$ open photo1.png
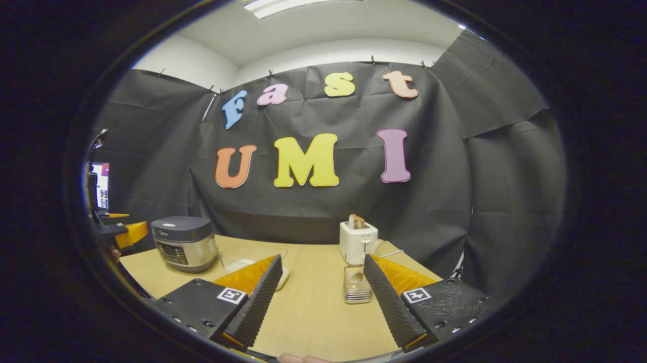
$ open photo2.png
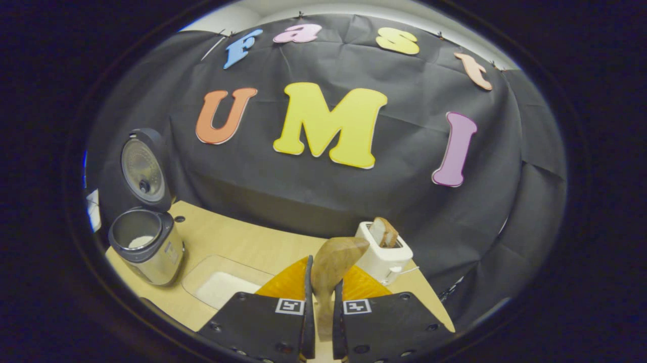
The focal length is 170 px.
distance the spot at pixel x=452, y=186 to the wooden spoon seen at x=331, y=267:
62 centimeters
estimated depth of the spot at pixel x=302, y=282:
9 centimeters
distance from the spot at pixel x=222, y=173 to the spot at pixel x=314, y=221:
47 centimeters
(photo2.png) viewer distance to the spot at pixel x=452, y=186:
47 centimeters
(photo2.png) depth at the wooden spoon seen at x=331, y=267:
9 centimeters
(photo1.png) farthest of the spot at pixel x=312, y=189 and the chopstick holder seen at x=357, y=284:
the spot at pixel x=312, y=189
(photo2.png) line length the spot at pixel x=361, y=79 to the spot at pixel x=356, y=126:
22 centimeters
